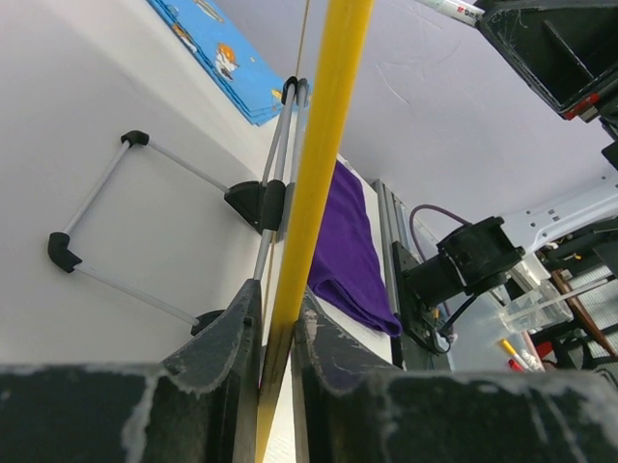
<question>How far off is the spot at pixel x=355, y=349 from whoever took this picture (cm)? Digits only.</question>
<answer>8.3</answer>
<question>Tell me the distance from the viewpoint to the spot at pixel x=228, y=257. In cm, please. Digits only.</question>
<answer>35.1</answer>
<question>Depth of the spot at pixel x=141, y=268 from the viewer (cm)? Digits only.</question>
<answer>27.4</answer>
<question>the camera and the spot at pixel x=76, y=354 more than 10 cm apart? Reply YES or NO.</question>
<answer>YES</answer>
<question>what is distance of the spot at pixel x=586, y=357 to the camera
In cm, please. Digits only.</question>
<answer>380.3</answer>
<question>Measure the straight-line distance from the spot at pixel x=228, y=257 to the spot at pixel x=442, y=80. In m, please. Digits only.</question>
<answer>0.579</answer>
